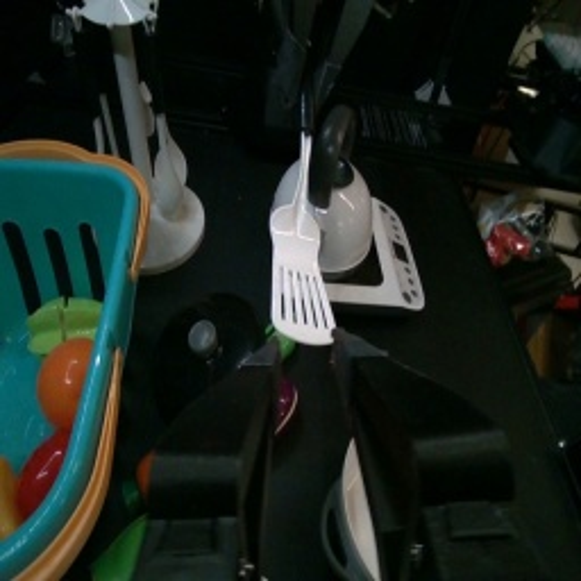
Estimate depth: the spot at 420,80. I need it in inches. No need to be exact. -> The spot at 420,80 sits about 30 in away.
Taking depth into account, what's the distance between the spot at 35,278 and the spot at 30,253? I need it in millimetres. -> Around 22 mm.
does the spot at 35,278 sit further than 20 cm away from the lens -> Yes
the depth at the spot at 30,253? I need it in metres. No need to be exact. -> 0.32 m from the camera.
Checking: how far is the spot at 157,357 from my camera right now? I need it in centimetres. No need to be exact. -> Looks like 34 cm.
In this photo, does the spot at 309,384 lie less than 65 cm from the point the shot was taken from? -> Yes
